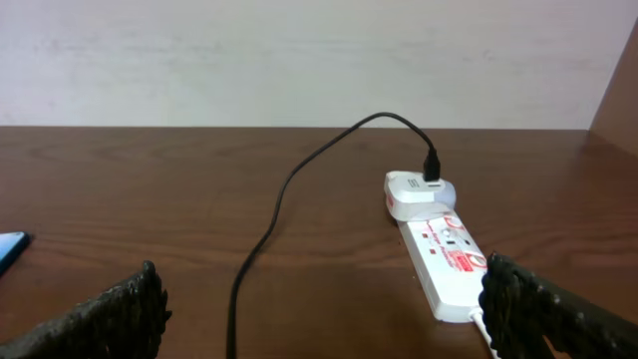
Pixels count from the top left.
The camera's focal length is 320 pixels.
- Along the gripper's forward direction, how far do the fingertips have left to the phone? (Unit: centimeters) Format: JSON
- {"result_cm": 20.1}
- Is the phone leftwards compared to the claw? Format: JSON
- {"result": true}
